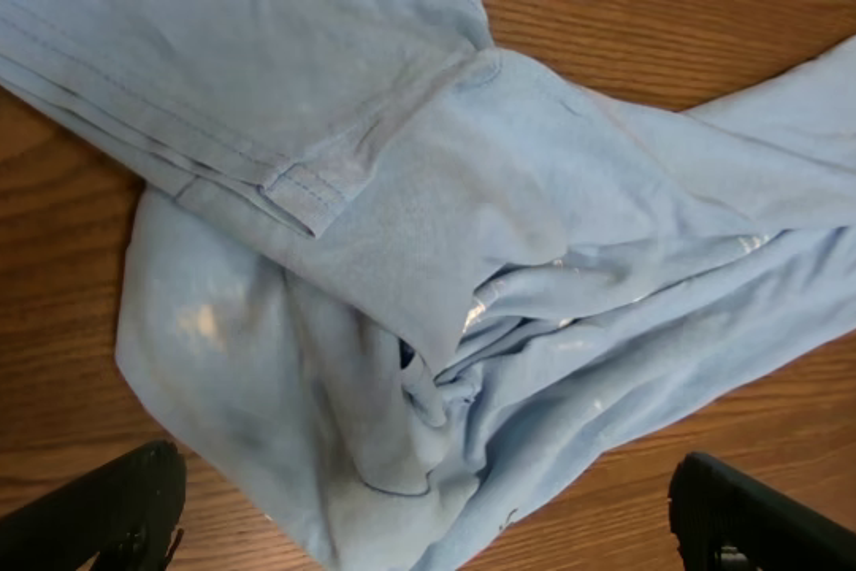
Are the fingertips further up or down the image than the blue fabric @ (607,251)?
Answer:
Down
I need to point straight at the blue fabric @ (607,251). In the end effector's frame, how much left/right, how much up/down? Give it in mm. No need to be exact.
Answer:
Right 90 millimeters, down 27 millimeters
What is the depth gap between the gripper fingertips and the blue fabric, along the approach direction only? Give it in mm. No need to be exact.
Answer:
Roughly 174 millimeters
